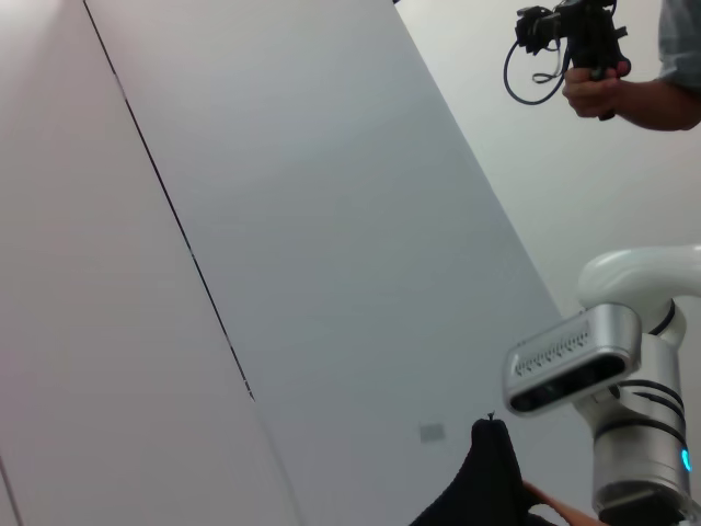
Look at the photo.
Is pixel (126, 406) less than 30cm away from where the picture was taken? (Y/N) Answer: N
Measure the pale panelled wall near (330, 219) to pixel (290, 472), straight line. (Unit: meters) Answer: 0.358m or so.
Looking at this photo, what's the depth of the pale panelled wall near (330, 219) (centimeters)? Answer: About 94.3cm from the camera.
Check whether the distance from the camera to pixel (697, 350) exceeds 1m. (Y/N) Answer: Y
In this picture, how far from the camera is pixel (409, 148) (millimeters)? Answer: 914mm from the camera.
